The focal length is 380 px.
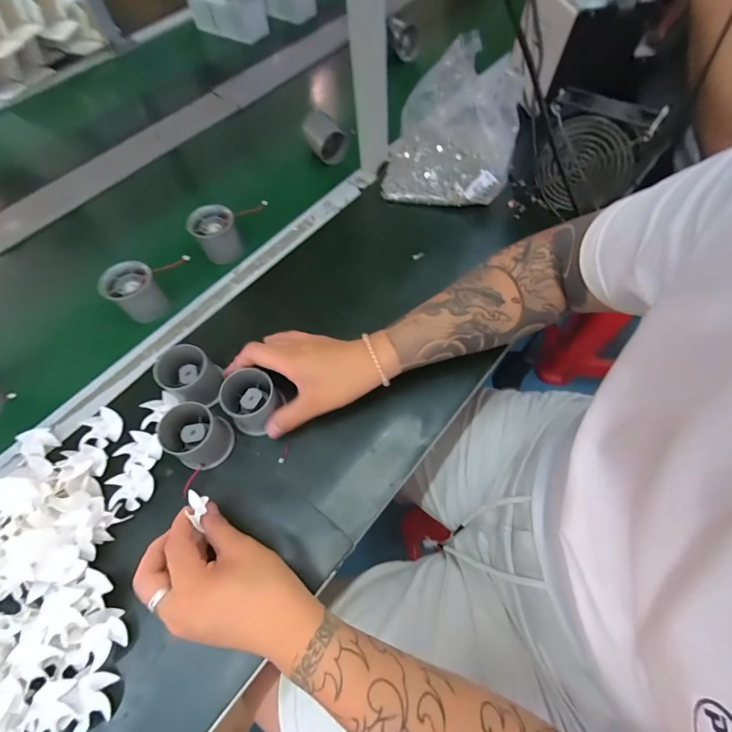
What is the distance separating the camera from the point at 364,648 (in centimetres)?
27.7

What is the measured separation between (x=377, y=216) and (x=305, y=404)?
1.016 ft

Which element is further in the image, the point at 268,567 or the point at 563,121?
the point at 563,121

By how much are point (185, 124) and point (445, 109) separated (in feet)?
1.527

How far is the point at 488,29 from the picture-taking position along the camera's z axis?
916 millimetres

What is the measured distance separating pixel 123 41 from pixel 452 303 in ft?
3.160

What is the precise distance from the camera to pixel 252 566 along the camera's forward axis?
0.290m

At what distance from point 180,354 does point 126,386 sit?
0.091 metres

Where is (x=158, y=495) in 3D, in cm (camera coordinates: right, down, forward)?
(-20.3, 12.8, 37.0)

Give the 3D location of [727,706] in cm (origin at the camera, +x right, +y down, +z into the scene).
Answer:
(17.9, 16.8, 17.8)

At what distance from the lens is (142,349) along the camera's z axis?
1.487 ft

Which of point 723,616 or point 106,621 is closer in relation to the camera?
point 723,616

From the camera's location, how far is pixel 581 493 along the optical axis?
12.16 inches

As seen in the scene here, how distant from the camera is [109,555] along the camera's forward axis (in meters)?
0.345

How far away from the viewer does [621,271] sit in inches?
11.55

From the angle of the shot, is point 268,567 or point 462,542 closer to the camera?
point 268,567

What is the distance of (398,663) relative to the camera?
276mm

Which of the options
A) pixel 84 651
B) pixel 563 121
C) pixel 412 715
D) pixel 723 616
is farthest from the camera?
pixel 563 121

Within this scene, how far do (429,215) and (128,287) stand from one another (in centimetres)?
39.6

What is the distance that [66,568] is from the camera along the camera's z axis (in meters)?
0.316

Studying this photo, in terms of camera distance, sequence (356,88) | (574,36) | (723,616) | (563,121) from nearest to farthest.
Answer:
1. (723,616)
2. (563,121)
3. (574,36)
4. (356,88)

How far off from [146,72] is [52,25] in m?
0.171

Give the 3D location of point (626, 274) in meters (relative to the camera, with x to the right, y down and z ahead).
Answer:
(0.202, -0.070, 0.289)
